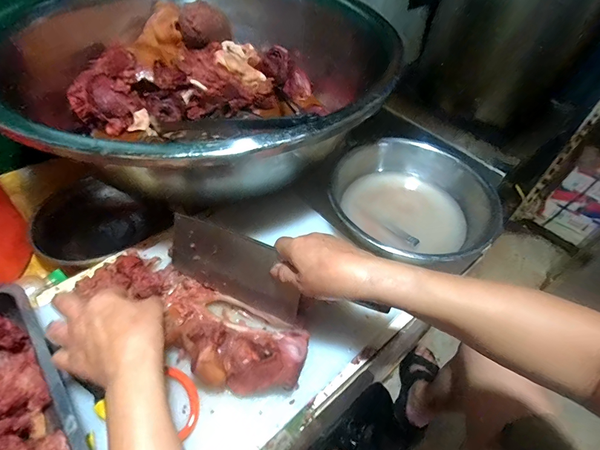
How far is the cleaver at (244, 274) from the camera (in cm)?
43.3
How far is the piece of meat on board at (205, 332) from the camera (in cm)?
42.2
